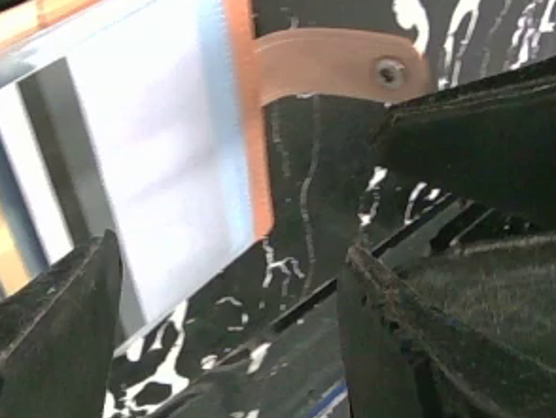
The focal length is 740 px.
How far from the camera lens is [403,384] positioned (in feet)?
0.305

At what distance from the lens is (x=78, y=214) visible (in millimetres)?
169

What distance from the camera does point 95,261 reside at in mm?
129

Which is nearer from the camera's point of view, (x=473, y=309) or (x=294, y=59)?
(x=473, y=309)

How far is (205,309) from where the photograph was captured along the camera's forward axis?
0.246m

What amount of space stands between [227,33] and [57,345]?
10.6 cm

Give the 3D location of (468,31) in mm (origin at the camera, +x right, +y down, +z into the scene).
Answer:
(79, -74, 309)

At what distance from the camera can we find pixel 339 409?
1.178 feet

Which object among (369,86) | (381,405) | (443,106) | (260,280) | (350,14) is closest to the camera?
(381,405)

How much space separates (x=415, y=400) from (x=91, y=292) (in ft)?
0.197

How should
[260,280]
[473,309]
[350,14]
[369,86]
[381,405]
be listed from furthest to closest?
1. [260,280]
2. [350,14]
3. [369,86]
4. [473,309]
5. [381,405]

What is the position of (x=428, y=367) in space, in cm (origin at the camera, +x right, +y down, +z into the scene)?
(1.7, 1.8, 8.7)

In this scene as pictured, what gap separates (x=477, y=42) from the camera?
32.0cm

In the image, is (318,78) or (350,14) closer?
(318,78)

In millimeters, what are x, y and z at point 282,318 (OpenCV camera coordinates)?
(1, 42, 289)

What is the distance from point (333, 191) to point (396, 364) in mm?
185

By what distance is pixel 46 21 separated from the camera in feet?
0.482

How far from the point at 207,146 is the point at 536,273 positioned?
9.2cm

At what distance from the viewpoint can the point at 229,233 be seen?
0.217 metres

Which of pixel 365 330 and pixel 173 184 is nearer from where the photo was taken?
pixel 365 330

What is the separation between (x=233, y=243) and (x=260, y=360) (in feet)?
0.276

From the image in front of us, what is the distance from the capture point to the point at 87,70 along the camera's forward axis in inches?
6.06

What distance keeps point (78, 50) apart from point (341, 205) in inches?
6.09
